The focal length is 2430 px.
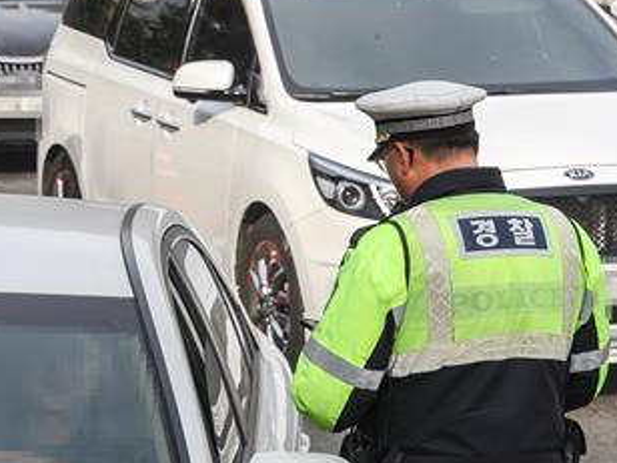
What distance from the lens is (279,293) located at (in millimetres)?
10131

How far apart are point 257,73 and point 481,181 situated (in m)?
5.69

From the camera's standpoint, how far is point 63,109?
1250 cm

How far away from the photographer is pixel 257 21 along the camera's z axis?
35.3 feet

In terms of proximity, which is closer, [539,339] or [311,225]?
[539,339]

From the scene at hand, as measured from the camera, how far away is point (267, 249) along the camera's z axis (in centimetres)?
1024

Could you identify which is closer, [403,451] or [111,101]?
[403,451]

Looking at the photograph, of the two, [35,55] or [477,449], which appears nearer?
[477,449]

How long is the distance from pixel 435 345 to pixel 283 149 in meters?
5.34

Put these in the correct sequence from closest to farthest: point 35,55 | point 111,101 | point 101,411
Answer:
point 101,411 < point 111,101 < point 35,55

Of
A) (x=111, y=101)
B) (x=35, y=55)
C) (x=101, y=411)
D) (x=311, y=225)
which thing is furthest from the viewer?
(x=35, y=55)

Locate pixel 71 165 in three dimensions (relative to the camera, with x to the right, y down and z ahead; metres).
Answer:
(-1.21, -0.34, 12.32)

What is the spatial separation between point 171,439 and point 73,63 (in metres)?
7.95

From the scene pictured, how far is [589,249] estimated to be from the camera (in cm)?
508

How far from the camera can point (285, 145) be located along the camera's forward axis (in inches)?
398

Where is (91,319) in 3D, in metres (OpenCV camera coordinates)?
(-0.44, 0.18, 4.87)

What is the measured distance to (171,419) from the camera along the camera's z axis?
185 inches

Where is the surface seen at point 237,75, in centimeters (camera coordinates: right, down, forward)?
(-31, -69, 1075)

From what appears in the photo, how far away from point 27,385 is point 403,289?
77 centimetres

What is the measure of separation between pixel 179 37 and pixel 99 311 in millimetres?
6627

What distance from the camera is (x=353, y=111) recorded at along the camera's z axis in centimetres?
1020

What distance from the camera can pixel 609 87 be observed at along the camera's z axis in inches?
422

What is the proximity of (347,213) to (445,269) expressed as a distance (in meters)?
4.97
